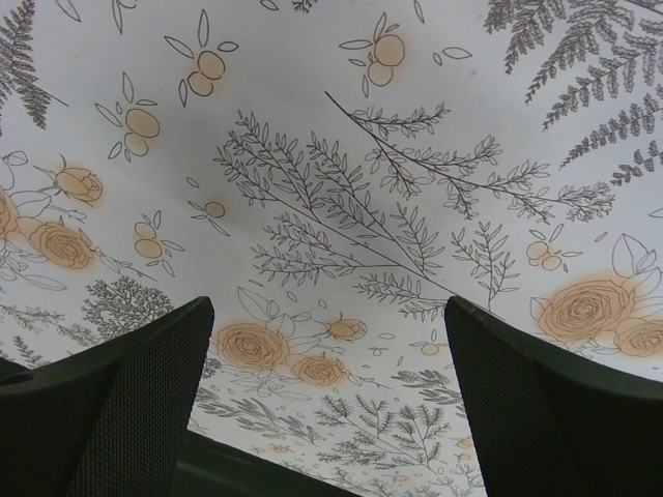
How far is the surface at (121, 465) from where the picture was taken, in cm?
8.5

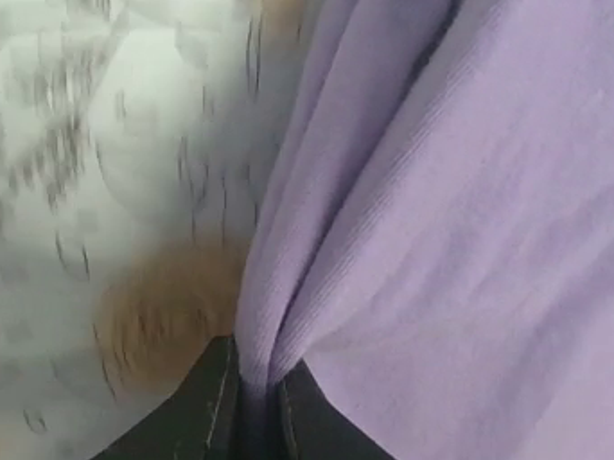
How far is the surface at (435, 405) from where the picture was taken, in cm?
20.7

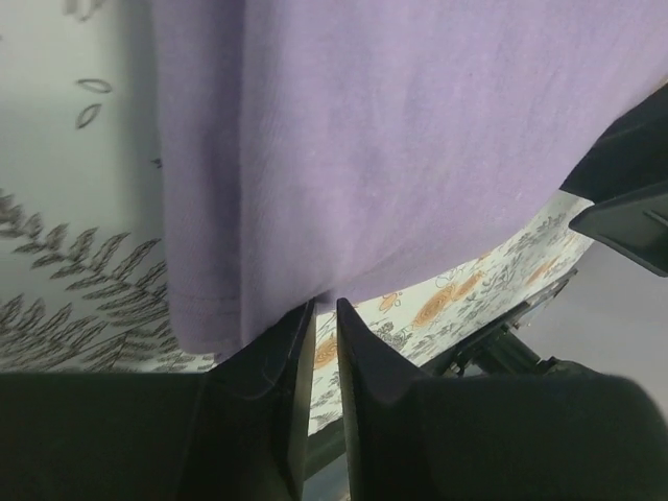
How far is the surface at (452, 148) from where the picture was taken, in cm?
12.8

